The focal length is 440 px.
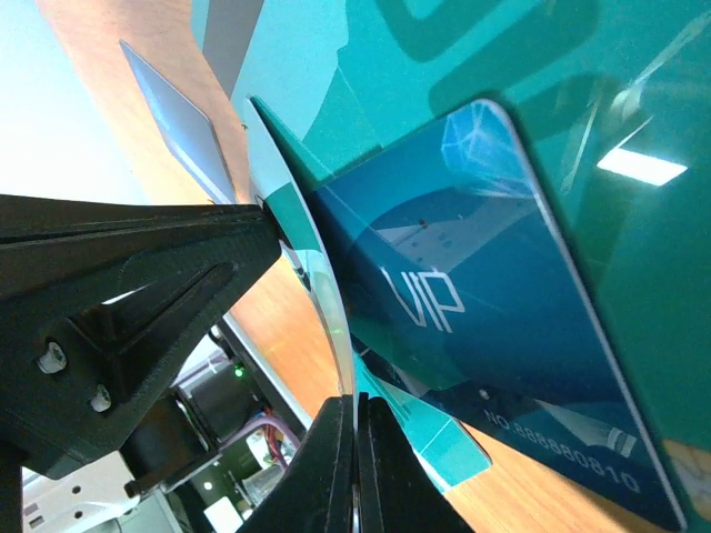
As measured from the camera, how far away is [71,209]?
108 mm

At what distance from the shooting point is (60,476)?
117 mm

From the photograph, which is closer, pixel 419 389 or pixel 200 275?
pixel 419 389

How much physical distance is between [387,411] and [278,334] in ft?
0.55

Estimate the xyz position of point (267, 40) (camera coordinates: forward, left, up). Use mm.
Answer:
(71, 14, 37)

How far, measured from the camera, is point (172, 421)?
1.318ft

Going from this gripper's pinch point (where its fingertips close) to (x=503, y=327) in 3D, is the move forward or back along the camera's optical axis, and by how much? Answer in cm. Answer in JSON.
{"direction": "back", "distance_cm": 3.9}

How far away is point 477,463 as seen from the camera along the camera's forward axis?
3.75 inches

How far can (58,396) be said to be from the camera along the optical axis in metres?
0.10

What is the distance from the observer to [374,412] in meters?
0.08

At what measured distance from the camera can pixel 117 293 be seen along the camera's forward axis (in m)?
0.10

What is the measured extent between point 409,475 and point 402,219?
3.6cm

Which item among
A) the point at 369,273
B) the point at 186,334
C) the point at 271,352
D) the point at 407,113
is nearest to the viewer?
the point at 407,113

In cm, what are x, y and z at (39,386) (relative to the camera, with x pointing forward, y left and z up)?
(10.0, 7.2, -2.9)

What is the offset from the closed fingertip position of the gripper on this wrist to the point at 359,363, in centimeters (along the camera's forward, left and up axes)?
(3.1, -0.1, 0.5)

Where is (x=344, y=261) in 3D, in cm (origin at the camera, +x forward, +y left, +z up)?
(9.1, 0.2, 0.0)

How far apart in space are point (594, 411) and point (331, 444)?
3.9cm

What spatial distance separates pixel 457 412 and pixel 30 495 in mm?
404

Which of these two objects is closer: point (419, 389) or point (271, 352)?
point (419, 389)

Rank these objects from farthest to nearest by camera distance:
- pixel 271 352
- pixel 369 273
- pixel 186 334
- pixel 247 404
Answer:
pixel 247 404
pixel 271 352
pixel 186 334
pixel 369 273

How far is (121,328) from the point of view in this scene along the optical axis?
0.437 ft

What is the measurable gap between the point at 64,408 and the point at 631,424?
0.12m

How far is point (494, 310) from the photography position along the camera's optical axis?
0.06 m

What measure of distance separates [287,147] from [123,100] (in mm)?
216

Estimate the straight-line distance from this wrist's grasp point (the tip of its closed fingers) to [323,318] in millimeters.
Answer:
41

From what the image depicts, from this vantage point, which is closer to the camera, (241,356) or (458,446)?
(458,446)

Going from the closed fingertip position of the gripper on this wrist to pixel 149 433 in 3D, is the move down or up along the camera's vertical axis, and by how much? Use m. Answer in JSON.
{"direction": "down", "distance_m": 0.118}
